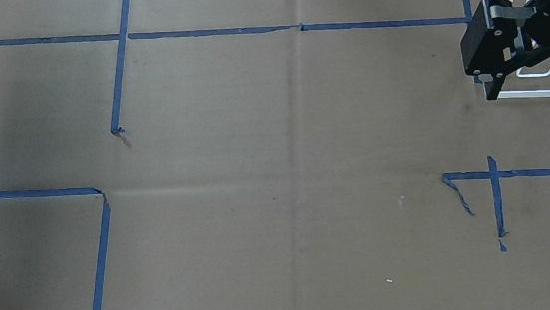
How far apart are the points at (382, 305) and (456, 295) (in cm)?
8.7
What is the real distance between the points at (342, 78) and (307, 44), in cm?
7.4
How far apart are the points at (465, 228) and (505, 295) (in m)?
0.091
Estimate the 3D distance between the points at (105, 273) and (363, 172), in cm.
34.4
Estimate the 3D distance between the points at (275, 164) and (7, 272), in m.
0.358
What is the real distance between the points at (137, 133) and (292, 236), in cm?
25.6
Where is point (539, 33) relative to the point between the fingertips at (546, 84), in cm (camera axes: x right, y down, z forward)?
-3.7, -2.1, -8.6
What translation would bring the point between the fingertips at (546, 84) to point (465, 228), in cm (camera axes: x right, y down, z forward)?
1.0, 13.0, 28.6
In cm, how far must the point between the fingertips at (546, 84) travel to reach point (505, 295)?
32.8
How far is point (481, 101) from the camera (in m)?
0.916
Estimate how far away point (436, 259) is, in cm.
83.1
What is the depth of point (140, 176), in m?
0.902
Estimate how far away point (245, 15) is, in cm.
99.5
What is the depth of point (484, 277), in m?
0.822
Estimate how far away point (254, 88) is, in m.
0.943
